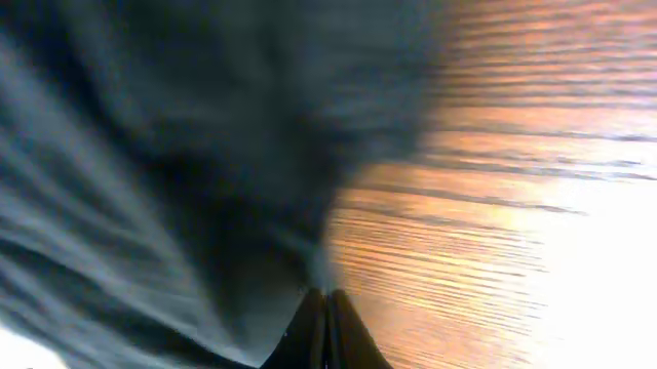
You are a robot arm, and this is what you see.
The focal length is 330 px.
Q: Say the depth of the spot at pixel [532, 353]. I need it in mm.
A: 109
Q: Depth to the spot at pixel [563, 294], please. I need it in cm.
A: 9.7
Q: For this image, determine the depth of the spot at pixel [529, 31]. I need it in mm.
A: 77
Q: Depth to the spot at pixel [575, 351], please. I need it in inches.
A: 4.0
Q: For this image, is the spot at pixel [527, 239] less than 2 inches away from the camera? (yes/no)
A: no
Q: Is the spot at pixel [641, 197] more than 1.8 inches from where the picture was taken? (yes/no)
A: yes
